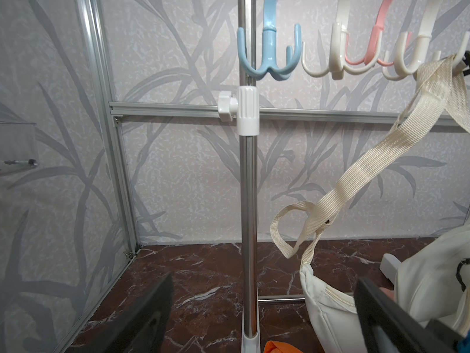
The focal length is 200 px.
By how much, and which way, is the blue hook at pixel 281,74 off to the side of the gripper?
=> About 1.9cm right, I think.
What is the fingertip distance to the pink hook at pixel 379,23?
=> 27.4cm in a straight line.
Give the depth of the blue hook at pixel 281,74 relative to the camera.
=> 20.9cm from the camera.
How much should the hand move up or down, in its own frame, to line up with the blue hook at pixel 281,74?
=> You need 8.3cm up.
